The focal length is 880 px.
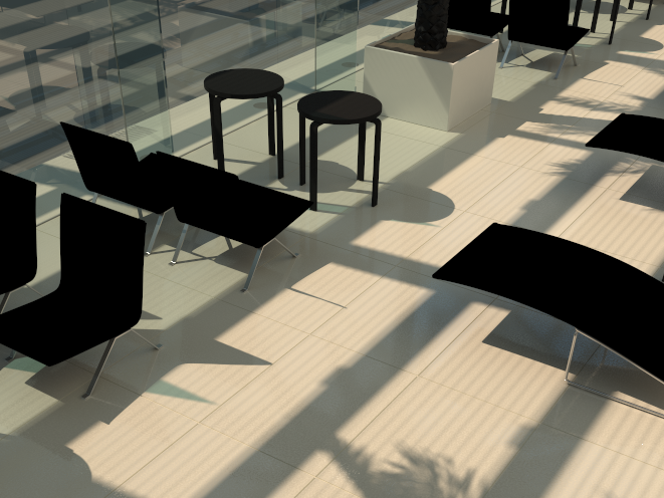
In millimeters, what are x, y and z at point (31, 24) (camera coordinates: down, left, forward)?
(-1568, 2151, 6719)

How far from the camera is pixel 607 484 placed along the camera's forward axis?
458 cm

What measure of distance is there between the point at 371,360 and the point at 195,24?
156 inches

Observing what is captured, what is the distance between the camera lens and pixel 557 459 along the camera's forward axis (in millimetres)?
4754

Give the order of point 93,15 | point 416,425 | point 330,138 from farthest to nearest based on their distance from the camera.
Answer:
point 330,138 → point 93,15 → point 416,425

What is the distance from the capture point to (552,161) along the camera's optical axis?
848cm

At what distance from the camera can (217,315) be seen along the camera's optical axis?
237 inches

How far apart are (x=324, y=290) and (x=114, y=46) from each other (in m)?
2.75

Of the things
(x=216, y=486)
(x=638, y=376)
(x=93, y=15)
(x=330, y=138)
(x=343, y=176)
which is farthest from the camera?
(x=330, y=138)

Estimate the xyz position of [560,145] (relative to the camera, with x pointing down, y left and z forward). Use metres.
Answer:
(-0.97, -2.20, 8.83)

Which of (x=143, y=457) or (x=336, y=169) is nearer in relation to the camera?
(x=143, y=457)

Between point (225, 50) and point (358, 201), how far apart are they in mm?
2081

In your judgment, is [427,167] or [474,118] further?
[474,118]

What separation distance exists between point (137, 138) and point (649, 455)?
495cm

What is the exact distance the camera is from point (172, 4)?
7885mm

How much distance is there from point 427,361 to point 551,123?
453 cm

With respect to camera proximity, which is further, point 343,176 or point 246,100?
point 246,100

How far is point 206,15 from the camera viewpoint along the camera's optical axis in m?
8.28

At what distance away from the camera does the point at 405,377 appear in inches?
214

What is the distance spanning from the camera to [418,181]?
26.4 feet

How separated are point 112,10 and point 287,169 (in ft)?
6.37

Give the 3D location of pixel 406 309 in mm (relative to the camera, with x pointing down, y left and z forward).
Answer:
(421, -517, 6128)

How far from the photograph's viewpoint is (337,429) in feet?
16.3
